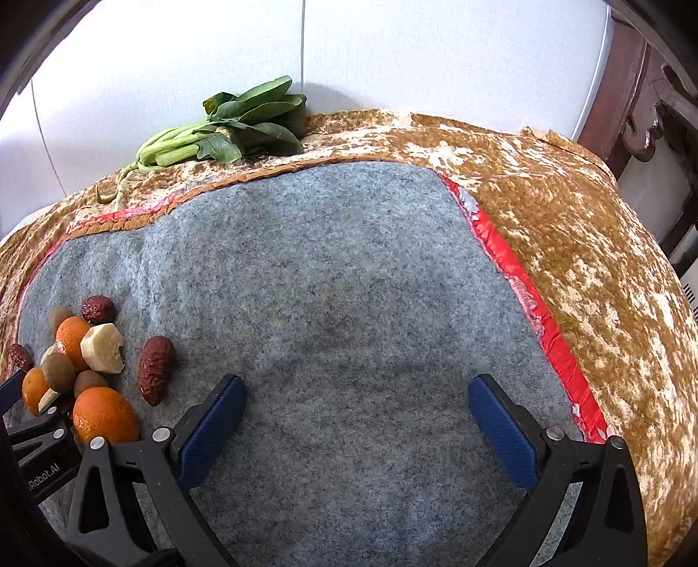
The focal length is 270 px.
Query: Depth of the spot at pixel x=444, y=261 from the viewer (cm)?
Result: 12.9
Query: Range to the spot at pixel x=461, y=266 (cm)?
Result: 12.8
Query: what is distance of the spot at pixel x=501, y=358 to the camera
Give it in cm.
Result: 10.4
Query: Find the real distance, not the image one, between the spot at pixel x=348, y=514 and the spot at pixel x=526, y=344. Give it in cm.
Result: 10.3
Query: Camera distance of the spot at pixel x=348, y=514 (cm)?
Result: 6.9
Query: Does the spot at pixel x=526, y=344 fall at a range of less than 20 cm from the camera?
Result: Yes.
